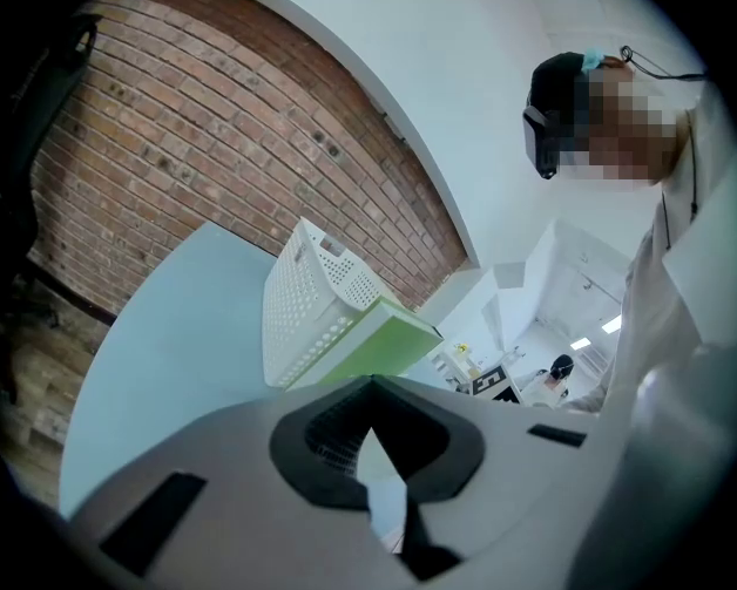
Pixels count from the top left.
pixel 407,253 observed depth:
0.919 m
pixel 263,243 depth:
0.589 m
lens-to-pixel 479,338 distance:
2.528 m
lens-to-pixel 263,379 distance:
0.251 m
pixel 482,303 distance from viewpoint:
1.274 m
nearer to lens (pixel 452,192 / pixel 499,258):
pixel 452,192
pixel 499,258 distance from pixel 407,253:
0.655 m
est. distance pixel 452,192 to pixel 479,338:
2.622 m
